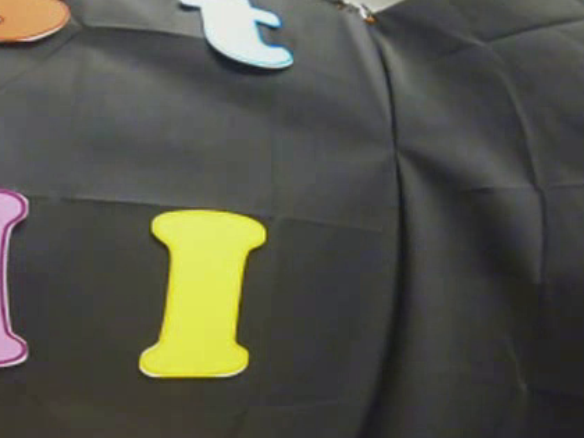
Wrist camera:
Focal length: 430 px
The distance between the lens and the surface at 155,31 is 59 cm.
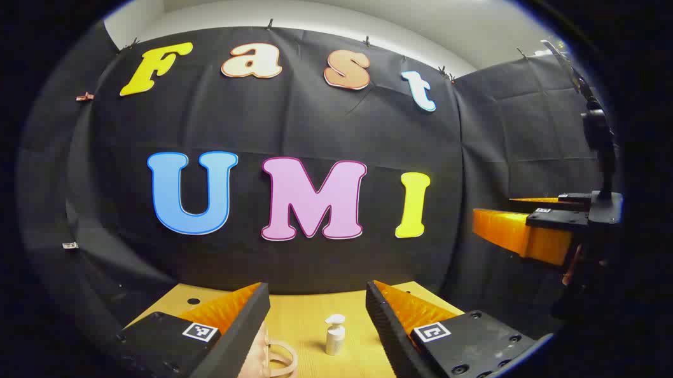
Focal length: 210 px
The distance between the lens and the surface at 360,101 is 78 cm.
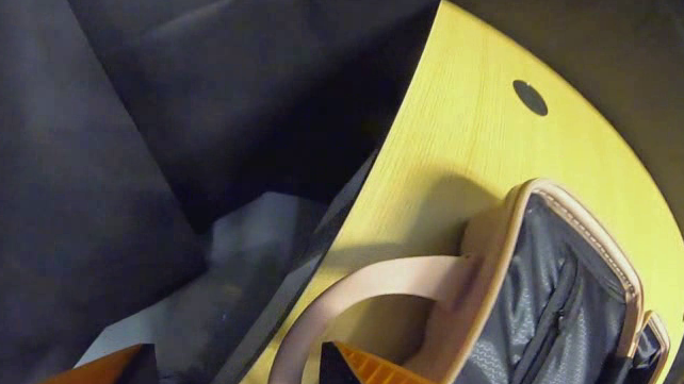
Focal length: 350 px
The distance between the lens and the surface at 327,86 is 56 cm.
